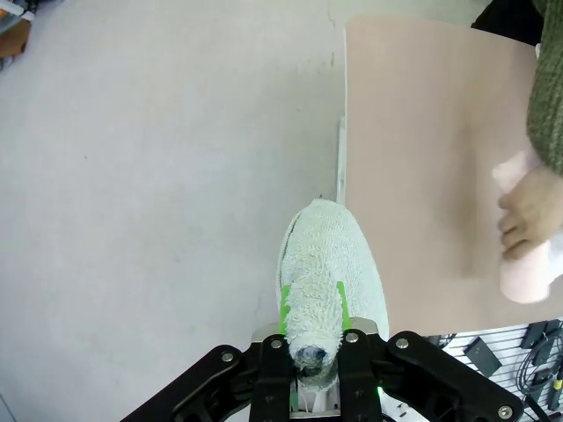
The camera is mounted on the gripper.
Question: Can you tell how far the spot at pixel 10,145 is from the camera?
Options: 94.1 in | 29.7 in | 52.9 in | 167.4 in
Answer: 52.9 in

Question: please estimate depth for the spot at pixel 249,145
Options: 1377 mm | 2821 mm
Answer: 1377 mm

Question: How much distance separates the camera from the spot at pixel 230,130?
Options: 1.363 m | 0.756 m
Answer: 1.363 m

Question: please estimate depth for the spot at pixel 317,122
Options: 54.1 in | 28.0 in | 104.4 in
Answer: 54.1 in

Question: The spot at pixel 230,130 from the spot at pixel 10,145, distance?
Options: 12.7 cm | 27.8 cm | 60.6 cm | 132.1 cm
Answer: 132.1 cm

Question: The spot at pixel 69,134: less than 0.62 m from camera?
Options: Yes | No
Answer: No

